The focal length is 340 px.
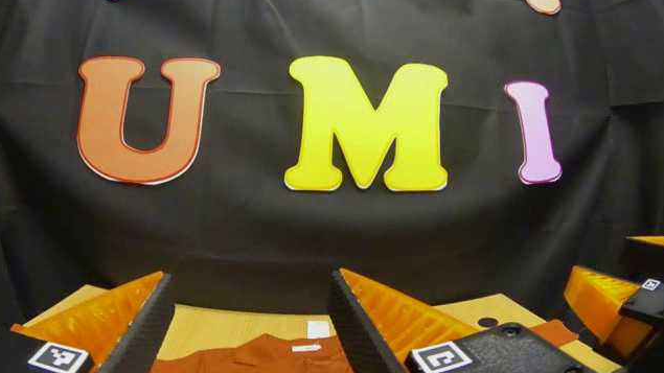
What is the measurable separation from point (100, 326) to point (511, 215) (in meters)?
0.868

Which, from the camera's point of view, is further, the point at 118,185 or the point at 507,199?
the point at 507,199

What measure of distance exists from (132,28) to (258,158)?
0.433 meters

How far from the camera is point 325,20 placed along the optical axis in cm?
63.2

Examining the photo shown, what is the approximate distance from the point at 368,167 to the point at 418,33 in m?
0.364

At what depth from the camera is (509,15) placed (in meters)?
0.705

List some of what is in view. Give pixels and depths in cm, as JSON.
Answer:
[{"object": "counter", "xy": [220, 327], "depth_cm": 64.2}, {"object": "small white tag", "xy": [318, 329], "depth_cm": 69.7}]

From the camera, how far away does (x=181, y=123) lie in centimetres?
59.6

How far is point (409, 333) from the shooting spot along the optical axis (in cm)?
10.1

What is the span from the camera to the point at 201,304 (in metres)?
0.696

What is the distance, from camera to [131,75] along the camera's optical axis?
1.834 feet

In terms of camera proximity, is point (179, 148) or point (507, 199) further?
point (507, 199)

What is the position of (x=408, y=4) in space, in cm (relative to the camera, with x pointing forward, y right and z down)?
(66.5, 20.4, -46.5)

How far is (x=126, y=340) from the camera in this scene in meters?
0.080

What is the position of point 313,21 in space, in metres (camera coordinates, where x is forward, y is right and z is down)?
(0.628, -0.026, -0.393)

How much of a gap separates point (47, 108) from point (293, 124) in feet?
1.821

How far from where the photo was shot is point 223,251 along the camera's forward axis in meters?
0.653

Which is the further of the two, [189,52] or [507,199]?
[507,199]
